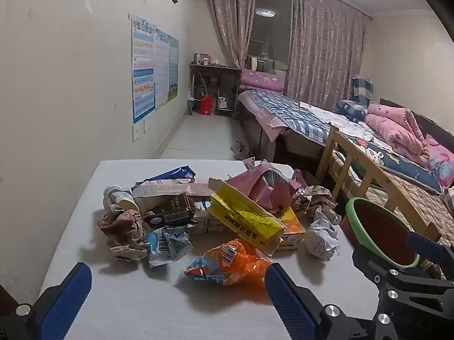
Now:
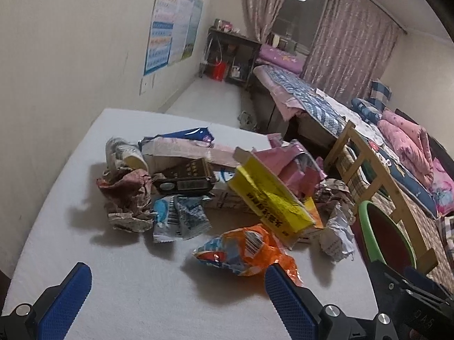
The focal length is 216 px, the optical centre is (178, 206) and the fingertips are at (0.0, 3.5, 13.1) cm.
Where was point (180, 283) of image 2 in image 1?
[176, 297]
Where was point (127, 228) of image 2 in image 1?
[126, 257]
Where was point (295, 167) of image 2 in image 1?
[263, 183]
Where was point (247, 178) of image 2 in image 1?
[221, 202]
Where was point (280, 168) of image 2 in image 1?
[250, 188]
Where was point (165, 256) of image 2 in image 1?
[162, 278]
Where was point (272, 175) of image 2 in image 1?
[242, 195]
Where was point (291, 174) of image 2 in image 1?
[260, 191]
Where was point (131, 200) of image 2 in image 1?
[127, 235]
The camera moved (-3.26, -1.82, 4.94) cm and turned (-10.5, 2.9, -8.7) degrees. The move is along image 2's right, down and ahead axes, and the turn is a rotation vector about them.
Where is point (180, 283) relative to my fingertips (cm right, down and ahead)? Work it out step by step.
Same point in image 1: (176, 297)
Lens distortion: too large to triangulate
Depth by eye ≈ 22.2 cm
Right of the camera ≈ 0.2 cm
Down from the camera ≈ 8.2 cm
Offset = (right, down, depth) - fingertips = (0.2, 8.2, 22.2) - (0.0, 3.5, 13.1) = (0.2, 4.7, 9.1) cm
Between the fingers? no
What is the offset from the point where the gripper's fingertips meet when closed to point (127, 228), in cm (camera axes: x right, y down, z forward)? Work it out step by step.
Same point in image 1: (126, 257)
Lens distortion: too large to triangulate
Depth by eye ≈ 23.2 cm
Right of the camera ≈ -5.7 cm
Down from the camera ≈ 2.3 cm
Offset = (right, down, depth) - fingertips = (-5.7, 2.3, 23.2) - (0.0, 3.5, 13.1) = (-5.7, -1.2, 10.1) cm
Between the fingers? no
